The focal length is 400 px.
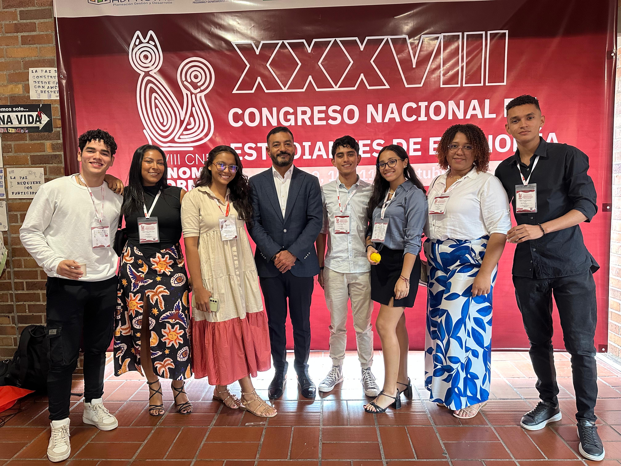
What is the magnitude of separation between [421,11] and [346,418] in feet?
10.5

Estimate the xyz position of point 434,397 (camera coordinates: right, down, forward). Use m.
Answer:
(0.80, 1.06, 2.60)

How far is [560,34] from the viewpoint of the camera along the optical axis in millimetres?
3299

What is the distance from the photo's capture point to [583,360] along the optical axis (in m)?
2.24

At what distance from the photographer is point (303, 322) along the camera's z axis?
113 inches

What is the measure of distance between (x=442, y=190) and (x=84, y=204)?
2.13 m

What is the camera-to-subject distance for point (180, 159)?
3.60 m

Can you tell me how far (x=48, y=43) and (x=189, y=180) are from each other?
1.52 m

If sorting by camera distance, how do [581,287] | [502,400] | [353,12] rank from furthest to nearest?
[353,12] > [502,400] > [581,287]

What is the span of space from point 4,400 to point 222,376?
1.57m

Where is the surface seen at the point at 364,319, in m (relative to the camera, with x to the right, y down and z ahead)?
(0.38, 0.61, 2.84)

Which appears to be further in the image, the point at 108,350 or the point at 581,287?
the point at 108,350

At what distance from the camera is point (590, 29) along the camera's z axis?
327cm

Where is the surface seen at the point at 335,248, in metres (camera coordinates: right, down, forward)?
(0.18, 0.11, 2.80)

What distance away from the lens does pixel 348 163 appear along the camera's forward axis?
273 cm

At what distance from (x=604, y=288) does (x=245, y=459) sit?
3.26 metres

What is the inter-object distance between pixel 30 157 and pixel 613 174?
15.9 ft

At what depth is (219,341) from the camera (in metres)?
2.48

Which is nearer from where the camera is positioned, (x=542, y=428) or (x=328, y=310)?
(x=542, y=428)

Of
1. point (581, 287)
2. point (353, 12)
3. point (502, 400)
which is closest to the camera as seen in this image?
point (581, 287)

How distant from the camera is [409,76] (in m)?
3.43

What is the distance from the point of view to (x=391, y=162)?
2.51m
